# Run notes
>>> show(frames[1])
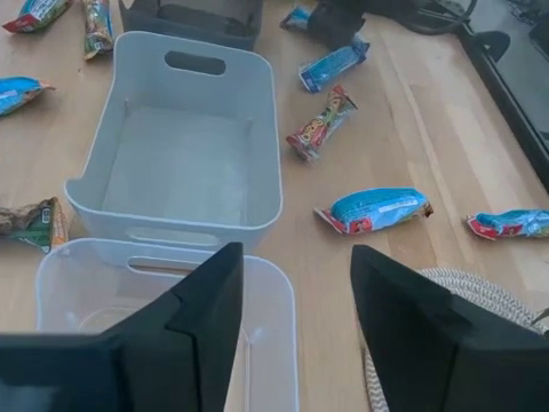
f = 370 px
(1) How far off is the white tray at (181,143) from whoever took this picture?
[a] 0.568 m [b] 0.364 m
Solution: [b]
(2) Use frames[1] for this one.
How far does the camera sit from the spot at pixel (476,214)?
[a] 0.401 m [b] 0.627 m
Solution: [a]
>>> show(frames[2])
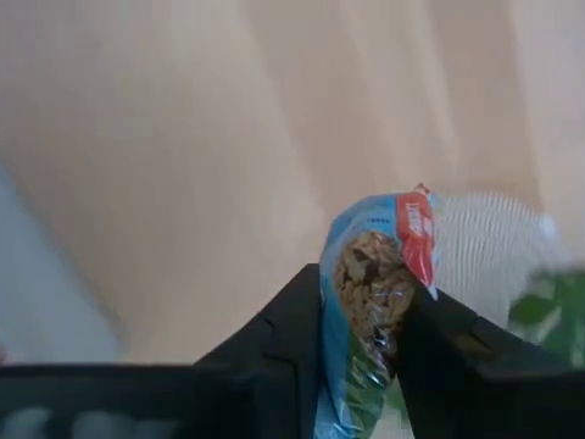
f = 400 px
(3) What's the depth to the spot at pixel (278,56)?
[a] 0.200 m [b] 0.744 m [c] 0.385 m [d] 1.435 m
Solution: [a]
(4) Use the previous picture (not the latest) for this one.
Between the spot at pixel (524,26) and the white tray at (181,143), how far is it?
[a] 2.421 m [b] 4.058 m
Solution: [b]
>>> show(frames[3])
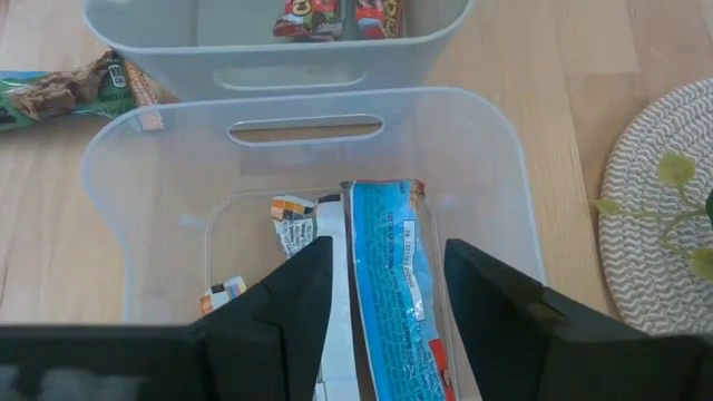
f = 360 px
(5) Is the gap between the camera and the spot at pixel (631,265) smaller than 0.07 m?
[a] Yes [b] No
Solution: [b]
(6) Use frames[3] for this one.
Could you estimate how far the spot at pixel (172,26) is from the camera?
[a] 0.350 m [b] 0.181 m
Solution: [b]
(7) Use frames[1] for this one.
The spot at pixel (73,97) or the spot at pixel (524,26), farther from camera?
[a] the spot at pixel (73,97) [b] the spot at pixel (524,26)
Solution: [b]
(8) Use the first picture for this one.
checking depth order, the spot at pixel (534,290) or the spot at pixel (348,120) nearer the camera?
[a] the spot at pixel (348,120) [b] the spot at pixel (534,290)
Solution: [b]
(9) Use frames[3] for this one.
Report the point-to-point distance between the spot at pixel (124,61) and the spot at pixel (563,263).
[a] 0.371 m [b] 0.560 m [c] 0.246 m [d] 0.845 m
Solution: [c]
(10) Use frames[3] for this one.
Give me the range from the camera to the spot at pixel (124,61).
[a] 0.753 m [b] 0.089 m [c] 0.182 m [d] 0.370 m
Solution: [c]
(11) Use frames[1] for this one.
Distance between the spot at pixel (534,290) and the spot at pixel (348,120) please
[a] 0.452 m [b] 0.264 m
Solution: [b]
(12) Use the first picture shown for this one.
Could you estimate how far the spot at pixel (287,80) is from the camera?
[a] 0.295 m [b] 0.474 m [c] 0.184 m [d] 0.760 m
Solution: [b]
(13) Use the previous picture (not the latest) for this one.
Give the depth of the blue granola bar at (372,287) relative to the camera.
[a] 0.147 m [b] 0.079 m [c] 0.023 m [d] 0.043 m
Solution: [b]
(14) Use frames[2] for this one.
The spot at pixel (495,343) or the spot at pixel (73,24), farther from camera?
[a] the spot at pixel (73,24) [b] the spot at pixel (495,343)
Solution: [a]
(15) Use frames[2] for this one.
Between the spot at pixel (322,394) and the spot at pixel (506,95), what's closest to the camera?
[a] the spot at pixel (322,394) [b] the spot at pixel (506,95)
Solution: [a]
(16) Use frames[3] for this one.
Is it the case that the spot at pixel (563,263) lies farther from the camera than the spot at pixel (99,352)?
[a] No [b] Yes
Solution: [b]
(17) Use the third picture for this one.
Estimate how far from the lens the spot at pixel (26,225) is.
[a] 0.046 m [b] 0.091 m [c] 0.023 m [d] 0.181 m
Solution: [d]
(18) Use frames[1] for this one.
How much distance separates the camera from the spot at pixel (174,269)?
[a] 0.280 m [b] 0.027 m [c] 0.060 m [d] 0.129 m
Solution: [a]
